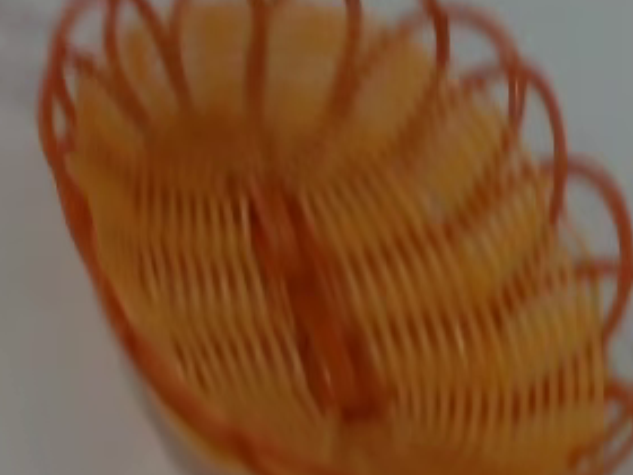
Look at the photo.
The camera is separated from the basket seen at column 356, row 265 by 13.3 in.
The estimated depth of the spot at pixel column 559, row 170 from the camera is 12.7 in.
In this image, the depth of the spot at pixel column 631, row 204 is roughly 14.9 in.
